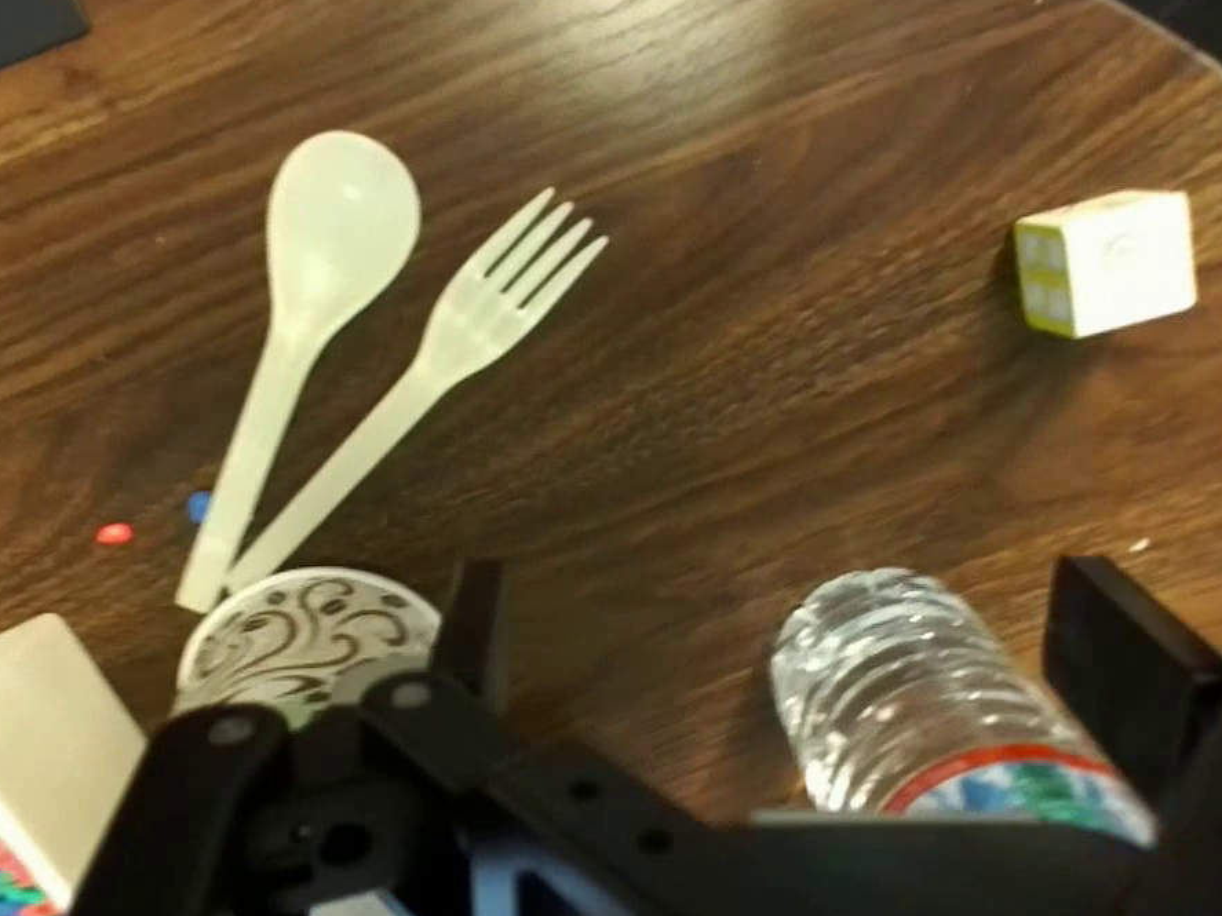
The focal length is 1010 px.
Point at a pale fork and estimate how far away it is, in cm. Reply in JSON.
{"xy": [509, 283], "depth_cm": 27.4}
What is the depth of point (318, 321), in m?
0.270
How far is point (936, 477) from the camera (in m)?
0.300
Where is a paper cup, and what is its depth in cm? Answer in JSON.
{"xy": [325, 627], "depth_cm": 27.4}
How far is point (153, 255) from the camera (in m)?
0.269
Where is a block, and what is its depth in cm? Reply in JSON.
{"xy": [1102, 248], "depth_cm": 25.1}
